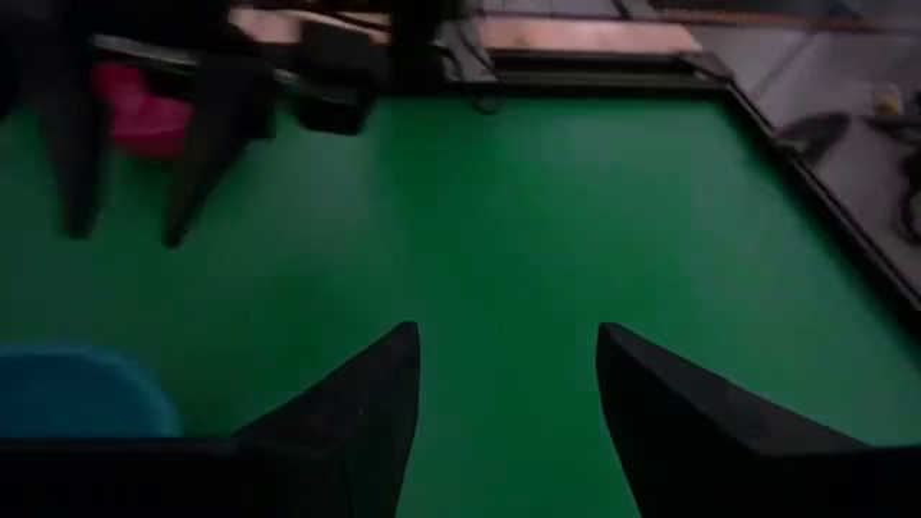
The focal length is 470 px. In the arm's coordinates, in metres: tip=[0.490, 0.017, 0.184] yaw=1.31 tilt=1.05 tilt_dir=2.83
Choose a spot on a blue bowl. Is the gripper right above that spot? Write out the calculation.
Blue bowl: at (78, 394)
Where the gripper would land: (449, 512)
Gap right in the image ≈ -0.189 m
Gap up in the image ≈ 0.038 m
Image right, in the arm's axes = (cos(yaw), sin(yaw)) = (cos(1.31), sin(1.31)) = (0.258, 0.966)
Image up, in the arm's axes = (-sin(yaw), cos(yaw)) = (-0.966, 0.258)
Move = gap right × image right + gap up × image up = -0.189 × (0.258, 0.966) + 0.038 × (-0.966, 0.258) = (-0.085, -0.173) m
Target = tip + move = (0.490, 0.017) + (-0.085, -0.173) = (0.405, -0.156) m
Length of the move = √((-0.085)² + (-0.173)²) = 0.193 m
Lined up (within 0.02 m)? 0.193 ≥ 0.02, so no
